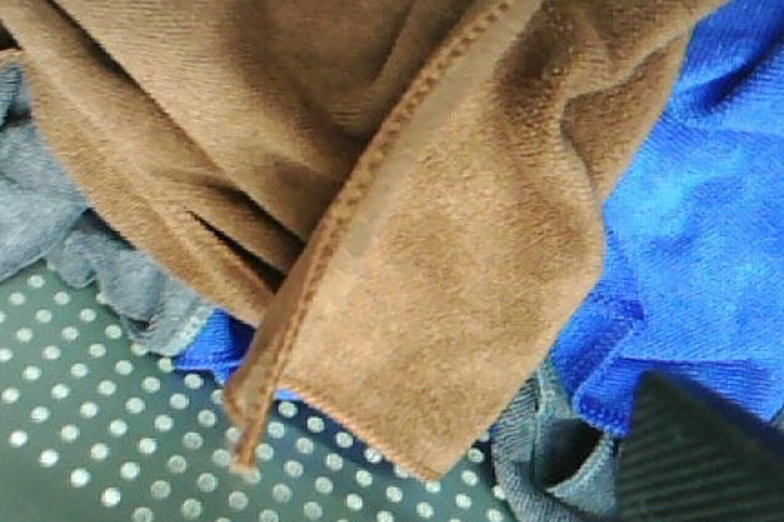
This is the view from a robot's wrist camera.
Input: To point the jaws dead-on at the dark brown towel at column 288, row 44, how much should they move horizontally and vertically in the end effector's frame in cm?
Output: Right 0.6 centimetres, up 3.5 centimetres.
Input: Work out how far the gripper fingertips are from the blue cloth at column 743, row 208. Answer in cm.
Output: 14.6 centimetres.
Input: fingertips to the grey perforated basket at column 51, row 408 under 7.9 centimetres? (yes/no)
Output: No.
